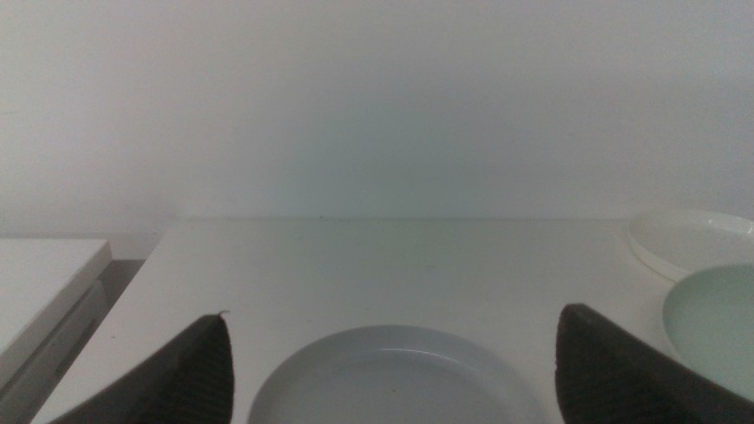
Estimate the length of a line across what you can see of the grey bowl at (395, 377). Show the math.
Physical size ≈ 17.0 cm
Edges: (271, 374), (517, 374)
Apparent size = 517 − 271 = 246 px
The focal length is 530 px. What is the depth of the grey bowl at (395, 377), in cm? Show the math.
Distance from the camera = focal length × physical size ÷ apparent size = 530 × 17.0 ÷ 246 = 36.6 cm
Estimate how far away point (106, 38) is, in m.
0.561
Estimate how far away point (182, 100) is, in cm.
59.2
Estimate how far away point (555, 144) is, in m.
0.629
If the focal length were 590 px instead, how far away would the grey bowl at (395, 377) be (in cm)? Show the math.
Distance from the camera = focal length × physical size ÷ apparent size = 590 × 17.0 ÷ 246 = 40.8 cm
